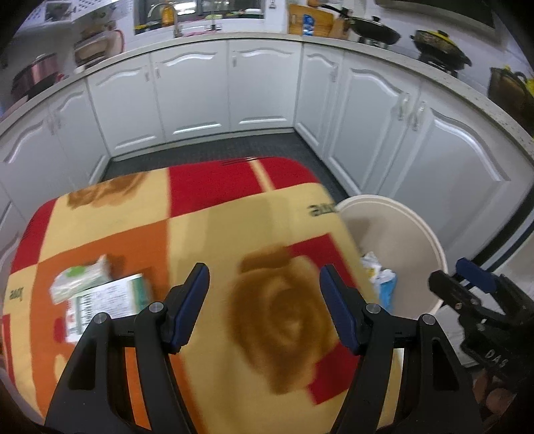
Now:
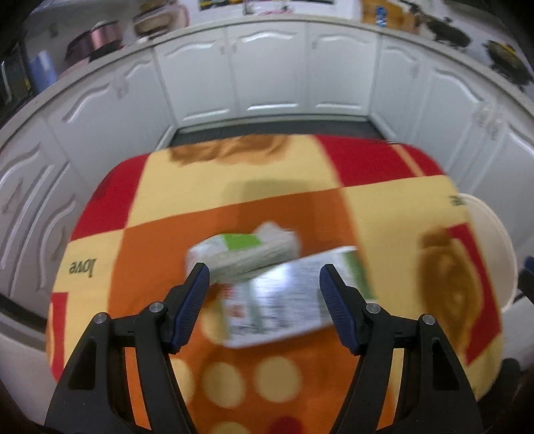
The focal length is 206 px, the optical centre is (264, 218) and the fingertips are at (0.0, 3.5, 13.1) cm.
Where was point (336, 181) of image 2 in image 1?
[167, 212]
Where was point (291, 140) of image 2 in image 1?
[146, 176]
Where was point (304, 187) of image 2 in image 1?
[140, 222]
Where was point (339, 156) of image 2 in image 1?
[181, 186]
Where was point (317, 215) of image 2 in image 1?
[143, 246]
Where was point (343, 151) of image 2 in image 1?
[188, 179]
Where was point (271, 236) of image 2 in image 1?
[93, 267]
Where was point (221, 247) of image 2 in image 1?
[64, 276]
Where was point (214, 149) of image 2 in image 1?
[93, 193]
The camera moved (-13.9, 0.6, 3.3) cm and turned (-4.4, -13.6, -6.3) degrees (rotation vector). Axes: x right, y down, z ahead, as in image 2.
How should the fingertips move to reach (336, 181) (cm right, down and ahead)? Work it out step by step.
In image 1: (167, 212)
Lens distortion: too large to triangulate
Estimated depth ≈ 21.8 cm
Right of the camera ≈ 8.1 cm
Down from the camera ≈ -4.1 cm
From the fingertips = (right, down, depth) - fingertips = (8.1, -4.1, 21.8) - (0.0, 3.5, 13.1) = (8.1, -7.6, 8.7) cm
Would the fingertips close on that exact spot? no
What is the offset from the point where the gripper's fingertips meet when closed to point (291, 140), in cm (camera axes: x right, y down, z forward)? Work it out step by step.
In image 1: (146, 176)
Lens distortion: too large to triangulate
Estimated depth ≈ 26.9 cm
Right of the camera ≈ 3.7 cm
Down from the camera ≈ -10.7 cm
From the fingertips = (right, down, depth) - fingertips = (3.7, -10.7, 26.9) - (0.0, 3.5, 13.1) = (3.7, -14.2, 13.8) cm
Would the fingertips close on that exact spot? no
